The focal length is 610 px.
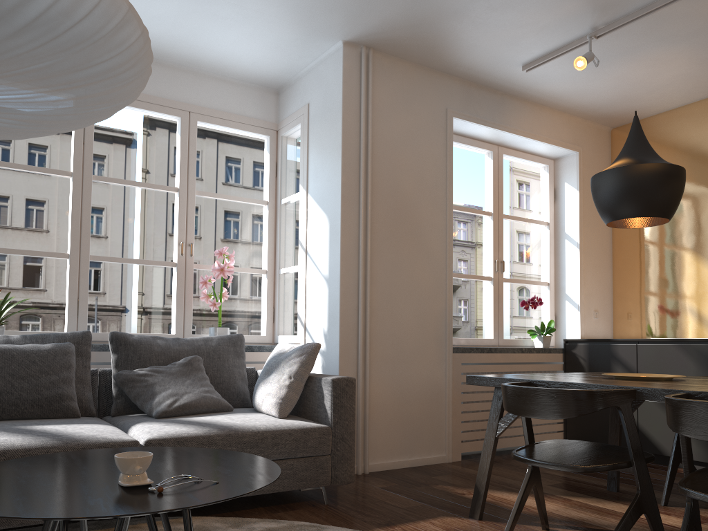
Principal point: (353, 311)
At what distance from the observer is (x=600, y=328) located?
17.5ft

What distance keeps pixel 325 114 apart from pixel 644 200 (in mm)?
2207

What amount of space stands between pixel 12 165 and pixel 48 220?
54928 millimetres

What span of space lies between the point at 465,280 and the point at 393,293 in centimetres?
5600

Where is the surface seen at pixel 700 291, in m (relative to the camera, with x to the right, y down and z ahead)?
(2.71, -0.16, 4.80)

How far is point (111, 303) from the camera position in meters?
53.5

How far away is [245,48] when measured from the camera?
408cm

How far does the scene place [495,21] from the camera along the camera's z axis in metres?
3.70

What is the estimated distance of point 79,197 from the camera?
3.95 m

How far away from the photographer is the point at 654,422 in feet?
14.2

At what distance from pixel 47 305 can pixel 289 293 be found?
31723mm

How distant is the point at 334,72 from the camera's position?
4.05m

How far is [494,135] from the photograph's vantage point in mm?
4834

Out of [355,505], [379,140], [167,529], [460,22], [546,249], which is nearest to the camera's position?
[167,529]

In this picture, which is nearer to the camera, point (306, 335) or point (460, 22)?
point (460, 22)

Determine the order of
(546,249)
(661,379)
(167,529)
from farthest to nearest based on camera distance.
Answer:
(546,249) > (661,379) > (167,529)

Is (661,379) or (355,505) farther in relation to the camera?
(355,505)

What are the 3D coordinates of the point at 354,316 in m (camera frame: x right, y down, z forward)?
(0.00, 0.03, 3.94)

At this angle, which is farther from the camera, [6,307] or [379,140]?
[379,140]

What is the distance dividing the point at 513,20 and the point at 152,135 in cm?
5377

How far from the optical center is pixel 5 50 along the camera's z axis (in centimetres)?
138

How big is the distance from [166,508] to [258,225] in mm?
53834

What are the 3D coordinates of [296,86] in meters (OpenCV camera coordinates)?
(-0.43, -1.66, 4.52)
